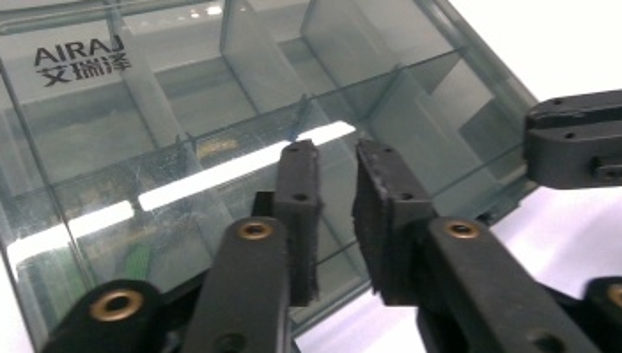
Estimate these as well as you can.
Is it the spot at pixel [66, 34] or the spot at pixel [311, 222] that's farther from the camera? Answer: The spot at pixel [66, 34].
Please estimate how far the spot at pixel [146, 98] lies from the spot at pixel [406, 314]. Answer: Approx. 13.2cm.
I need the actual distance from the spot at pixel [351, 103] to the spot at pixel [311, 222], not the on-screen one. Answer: Approx. 10.2cm.
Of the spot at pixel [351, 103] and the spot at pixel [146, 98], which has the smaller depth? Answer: The spot at pixel [146, 98].
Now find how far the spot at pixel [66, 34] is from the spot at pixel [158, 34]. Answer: Approx. 3.5cm.
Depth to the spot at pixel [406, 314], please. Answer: Approx. 15.7cm.
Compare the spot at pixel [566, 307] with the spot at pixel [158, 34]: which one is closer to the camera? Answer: The spot at pixel [566, 307].
